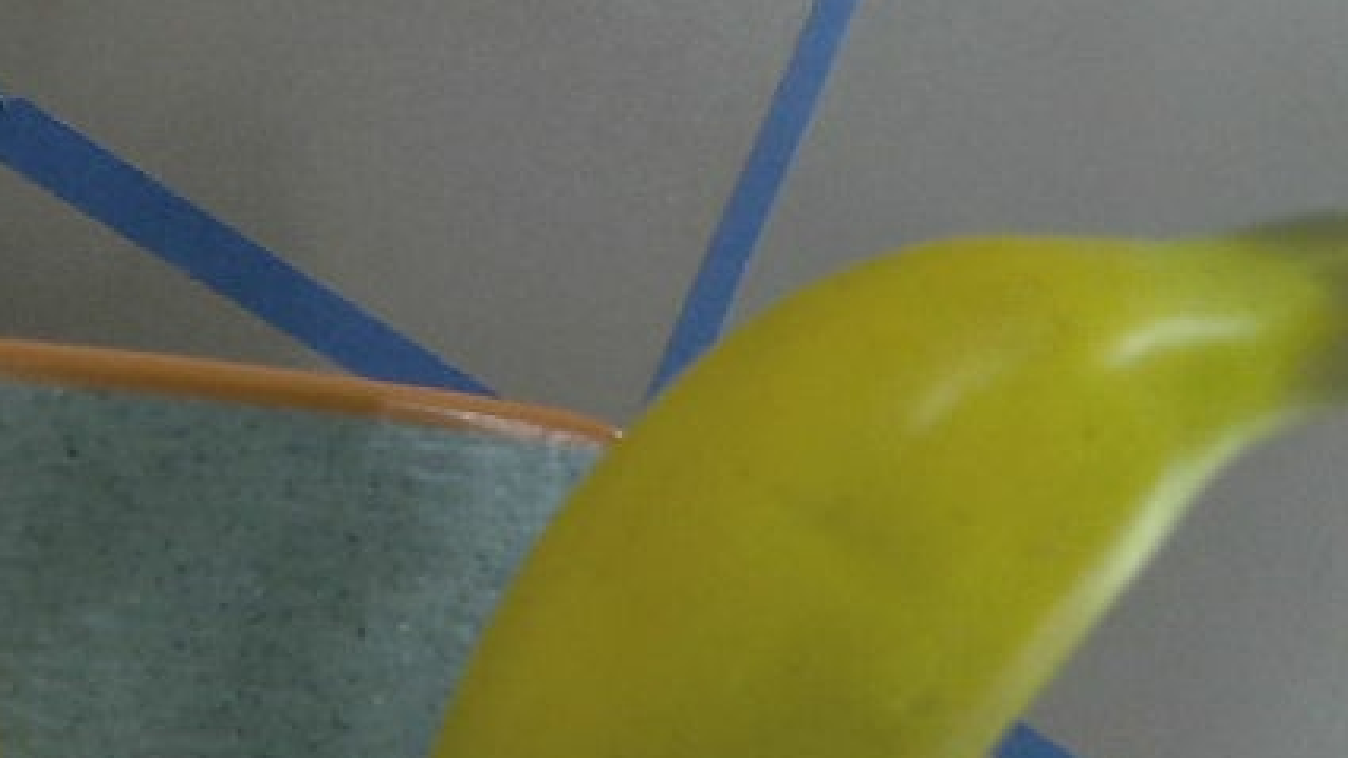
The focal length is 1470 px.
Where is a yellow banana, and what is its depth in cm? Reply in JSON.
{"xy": [753, 664], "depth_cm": 13.4}
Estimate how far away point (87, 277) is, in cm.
22.6
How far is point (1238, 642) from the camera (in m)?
0.38
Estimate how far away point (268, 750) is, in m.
0.18
